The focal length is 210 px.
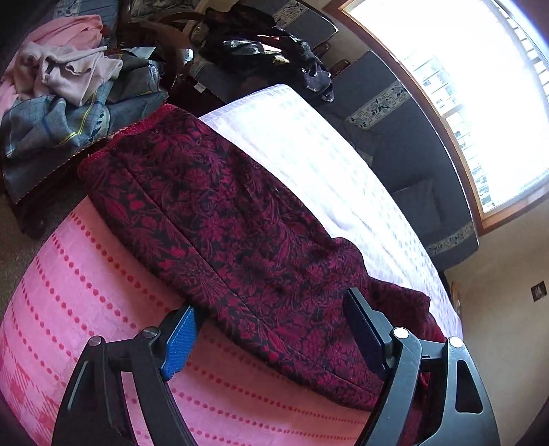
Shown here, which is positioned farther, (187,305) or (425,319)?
(425,319)

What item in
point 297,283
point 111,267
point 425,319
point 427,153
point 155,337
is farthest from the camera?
point 427,153

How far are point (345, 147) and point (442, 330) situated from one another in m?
0.57

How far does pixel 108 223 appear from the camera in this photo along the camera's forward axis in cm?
9.8

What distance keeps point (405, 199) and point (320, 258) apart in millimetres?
1089

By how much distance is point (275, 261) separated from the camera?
14.3cm

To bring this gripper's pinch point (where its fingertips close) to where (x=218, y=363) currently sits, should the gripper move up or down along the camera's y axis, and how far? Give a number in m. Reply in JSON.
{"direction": "down", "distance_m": 0.044}

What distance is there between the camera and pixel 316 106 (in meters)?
0.68

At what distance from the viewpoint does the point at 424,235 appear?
1.06 meters

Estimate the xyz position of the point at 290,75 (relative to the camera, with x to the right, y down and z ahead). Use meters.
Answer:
(0.048, -0.486, 0.525)

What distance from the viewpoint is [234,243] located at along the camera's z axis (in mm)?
136

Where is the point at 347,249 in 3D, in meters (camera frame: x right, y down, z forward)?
(0.067, 0.016, 0.186)

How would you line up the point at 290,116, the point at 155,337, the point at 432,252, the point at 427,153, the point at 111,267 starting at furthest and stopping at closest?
the point at 432,252, the point at 427,153, the point at 290,116, the point at 111,267, the point at 155,337

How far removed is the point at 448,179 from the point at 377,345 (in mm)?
1312

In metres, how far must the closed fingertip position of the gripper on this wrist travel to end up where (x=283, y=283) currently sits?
0.01

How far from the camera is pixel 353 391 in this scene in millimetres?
132

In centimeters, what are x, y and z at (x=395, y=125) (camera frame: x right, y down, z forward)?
(63.3, -56.1, 87.3)

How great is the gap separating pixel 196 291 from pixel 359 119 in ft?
3.75

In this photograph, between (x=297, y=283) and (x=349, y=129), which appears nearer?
(x=297, y=283)

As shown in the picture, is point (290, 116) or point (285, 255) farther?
point (290, 116)

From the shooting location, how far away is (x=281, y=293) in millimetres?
140

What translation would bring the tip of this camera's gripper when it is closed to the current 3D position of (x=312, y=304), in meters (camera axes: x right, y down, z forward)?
(0.028, 0.019, 0.018)

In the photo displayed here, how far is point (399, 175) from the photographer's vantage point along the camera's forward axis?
39.53 inches

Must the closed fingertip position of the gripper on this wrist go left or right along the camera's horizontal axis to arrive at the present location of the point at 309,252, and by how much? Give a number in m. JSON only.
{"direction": "right", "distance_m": 0.027}

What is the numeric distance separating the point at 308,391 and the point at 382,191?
1.226ft

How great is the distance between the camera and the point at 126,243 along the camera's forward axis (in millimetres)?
99

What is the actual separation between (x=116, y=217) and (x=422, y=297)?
299 millimetres
